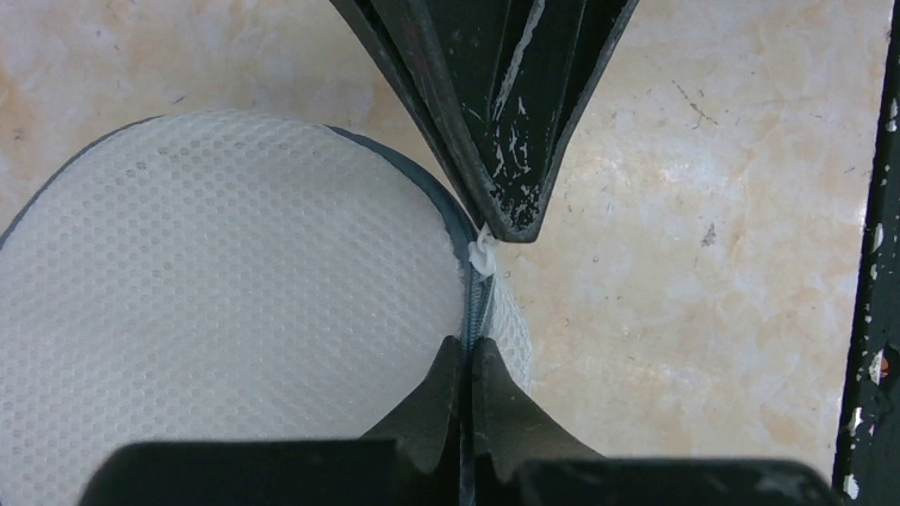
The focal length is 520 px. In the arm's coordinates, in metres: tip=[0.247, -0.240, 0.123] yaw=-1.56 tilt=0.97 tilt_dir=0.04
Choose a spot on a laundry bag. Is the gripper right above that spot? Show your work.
Laundry bag: pixel (196, 297)
Where the gripper would land: (480, 345)
Error right in the picture ≈ -0.082 m
Error up in the picture ≈ 0.016 m
Picture right, in the arm's axes = (cos(yaw), sin(yaw)) = (cos(-1.56), sin(-1.56)) = (0.011, -1.000)
Picture up, in the arm's axes = (-sin(yaw), cos(yaw)) = (1.000, 0.011)
Move = error right × picture right + error up × picture up = -0.082 × (0.011, -1.000) + 0.016 × (1.000, 0.011) = (0.015, 0.082) m
New position = tip + move = (0.247, -0.240) + (0.015, 0.082) = (0.262, -0.158) m
Distance to move = √(0.015² + 0.082²) = 0.083 m
Lined up (within 0.02 m)? 0.083 ≥ 0.02, so no
